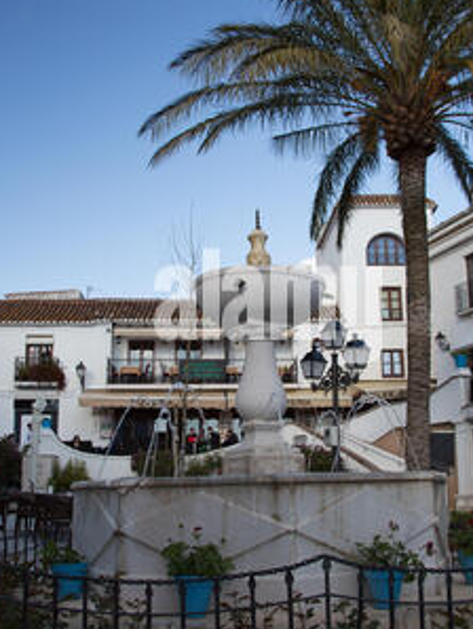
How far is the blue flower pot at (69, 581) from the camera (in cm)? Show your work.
Edges: (67, 562), (67, 600)
Real size ≈ 28.2 cm
Size in pixels = 600 - 562 = 38 px
Focal length ≈ 780 px
Distance = focal length · real size / size in pixels = 780 · 28.2 / 38 = 578.8 cm
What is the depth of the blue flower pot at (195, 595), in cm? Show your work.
Edges: (196, 576), (196, 618)
Real size ≈ 26.5 cm
Size in pixels = 618 - 576 = 42 px
Distance = focal length · real size / size in pixels = 780 · 26.5 / 42 = 492.1 cm
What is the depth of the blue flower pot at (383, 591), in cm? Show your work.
Edges: (383, 568), (383, 609)
Real size ≈ 25.9 cm
Size in pixels = 609 - 568 = 41 px
Distance = focal length · real size / size in pixels = 780 · 25.9 / 41 = 492.7 cm
